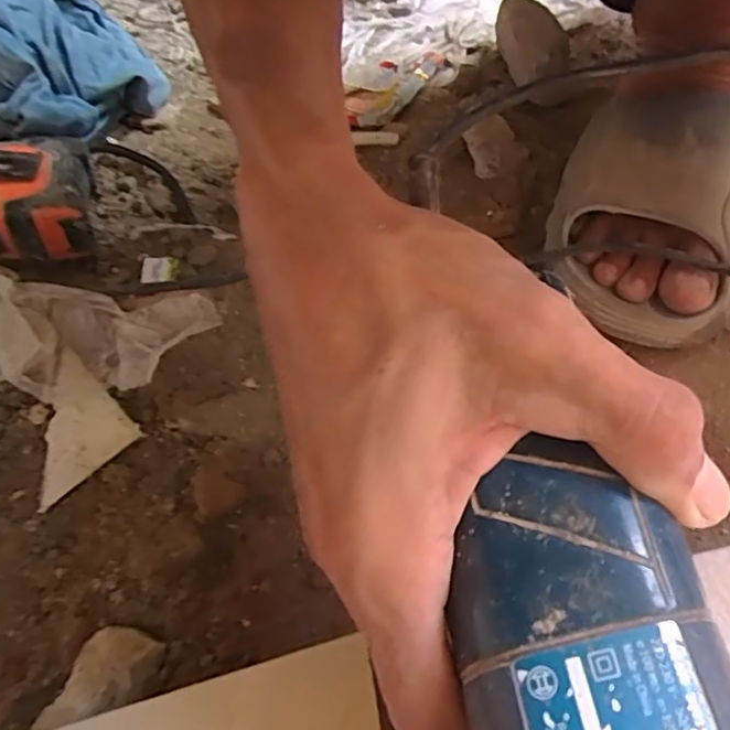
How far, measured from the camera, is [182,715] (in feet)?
0.749

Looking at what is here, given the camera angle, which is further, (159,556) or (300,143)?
(159,556)

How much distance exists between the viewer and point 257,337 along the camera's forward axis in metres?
0.419

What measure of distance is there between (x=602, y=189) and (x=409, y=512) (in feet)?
1.022

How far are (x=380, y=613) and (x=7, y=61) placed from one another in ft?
1.710

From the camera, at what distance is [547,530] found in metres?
0.140

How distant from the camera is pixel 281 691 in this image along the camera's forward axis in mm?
217

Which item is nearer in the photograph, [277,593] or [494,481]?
[494,481]

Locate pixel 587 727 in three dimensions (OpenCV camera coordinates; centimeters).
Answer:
(4.4, 7.1, 11.9)

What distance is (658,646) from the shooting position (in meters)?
0.124

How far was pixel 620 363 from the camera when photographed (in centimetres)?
13.8

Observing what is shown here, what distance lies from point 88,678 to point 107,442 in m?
0.117

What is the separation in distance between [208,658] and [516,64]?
496mm

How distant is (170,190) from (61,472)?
0.249m

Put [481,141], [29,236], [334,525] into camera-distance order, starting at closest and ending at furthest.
[334,525], [29,236], [481,141]

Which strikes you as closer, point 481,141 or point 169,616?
point 169,616

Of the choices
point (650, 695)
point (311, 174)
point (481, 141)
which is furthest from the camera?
point (481, 141)

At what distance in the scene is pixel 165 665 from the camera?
29.7 cm

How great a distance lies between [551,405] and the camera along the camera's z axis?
0.468 ft

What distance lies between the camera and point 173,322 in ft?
1.177

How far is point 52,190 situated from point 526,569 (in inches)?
16.40

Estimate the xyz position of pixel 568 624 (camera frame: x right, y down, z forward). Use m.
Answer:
(0.043, 0.055, 0.129)

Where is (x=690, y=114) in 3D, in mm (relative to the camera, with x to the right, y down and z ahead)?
(202, -155, 379)
